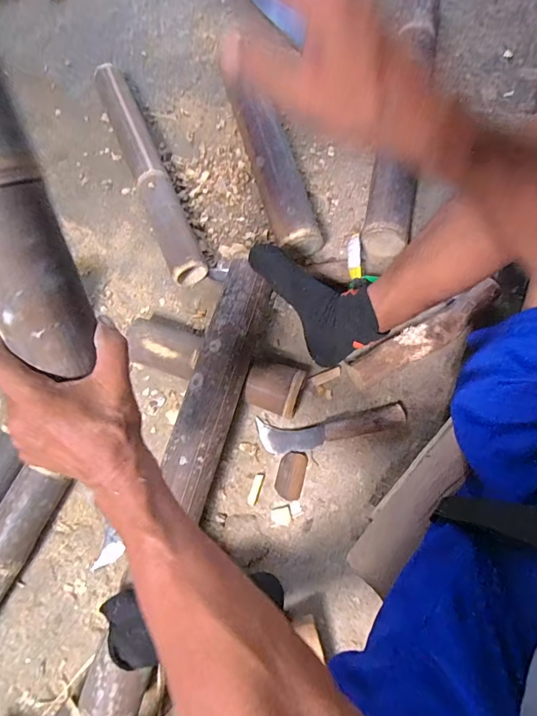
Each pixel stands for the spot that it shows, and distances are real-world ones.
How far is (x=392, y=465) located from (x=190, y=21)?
1040 millimetres

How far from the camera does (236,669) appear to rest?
0.235 m

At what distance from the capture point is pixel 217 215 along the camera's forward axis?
78.9 cm

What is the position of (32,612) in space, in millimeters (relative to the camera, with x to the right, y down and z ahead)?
(-354, 382, 597)

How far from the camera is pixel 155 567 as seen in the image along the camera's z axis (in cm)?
27.4

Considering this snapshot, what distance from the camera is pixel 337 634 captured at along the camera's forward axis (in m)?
0.577

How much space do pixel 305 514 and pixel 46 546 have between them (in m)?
0.412

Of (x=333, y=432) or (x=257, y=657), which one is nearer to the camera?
(x=257, y=657)

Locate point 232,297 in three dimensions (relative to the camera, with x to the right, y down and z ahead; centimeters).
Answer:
(-5.5, -9.3, 60.6)

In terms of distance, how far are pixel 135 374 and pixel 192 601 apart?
1.625ft

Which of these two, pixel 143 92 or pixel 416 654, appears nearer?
pixel 416 654

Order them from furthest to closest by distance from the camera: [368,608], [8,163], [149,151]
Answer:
[149,151]
[368,608]
[8,163]

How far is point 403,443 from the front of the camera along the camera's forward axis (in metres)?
0.648

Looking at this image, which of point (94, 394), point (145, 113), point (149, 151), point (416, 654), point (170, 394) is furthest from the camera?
point (145, 113)

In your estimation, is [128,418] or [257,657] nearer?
[257,657]

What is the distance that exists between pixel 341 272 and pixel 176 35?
2.271 ft

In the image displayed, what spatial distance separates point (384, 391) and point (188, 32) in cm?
90.1

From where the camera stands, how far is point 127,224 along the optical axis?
79.3 cm

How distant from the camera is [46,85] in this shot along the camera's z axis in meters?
0.885

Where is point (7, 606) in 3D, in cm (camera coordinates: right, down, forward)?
(-39.4, 37.5, 60.0)

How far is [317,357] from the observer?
25.58 inches

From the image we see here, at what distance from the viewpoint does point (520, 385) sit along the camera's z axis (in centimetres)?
40.8

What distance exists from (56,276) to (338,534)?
0.538 metres
